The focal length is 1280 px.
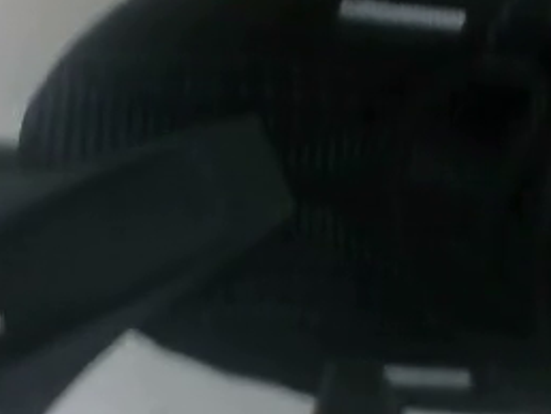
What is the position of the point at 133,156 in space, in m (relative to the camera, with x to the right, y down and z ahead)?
(-0.028, -0.010, 0.255)

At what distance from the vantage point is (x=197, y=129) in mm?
258

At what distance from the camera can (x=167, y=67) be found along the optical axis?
0.857 ft

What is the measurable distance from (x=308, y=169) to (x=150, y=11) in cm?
4.7

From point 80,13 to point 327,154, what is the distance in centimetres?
30.2

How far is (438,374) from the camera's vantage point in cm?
24.1

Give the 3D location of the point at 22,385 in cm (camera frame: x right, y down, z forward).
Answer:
(-5.0, 3.5, 25.2)

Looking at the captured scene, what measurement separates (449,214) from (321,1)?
0.157 feet

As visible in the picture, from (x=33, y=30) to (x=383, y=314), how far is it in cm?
33.7

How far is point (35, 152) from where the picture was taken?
27.5cm

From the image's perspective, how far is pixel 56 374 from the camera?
0.837ft

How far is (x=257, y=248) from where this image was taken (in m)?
0.257

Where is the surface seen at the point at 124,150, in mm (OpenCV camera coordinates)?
(-30, -11, 258)

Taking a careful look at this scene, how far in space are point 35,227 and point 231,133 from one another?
4.3cm

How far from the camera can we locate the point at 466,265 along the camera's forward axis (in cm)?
23.2

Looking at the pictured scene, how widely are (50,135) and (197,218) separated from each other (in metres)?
0.041

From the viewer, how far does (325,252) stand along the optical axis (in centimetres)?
25.0

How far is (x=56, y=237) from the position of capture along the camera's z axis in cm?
25.3
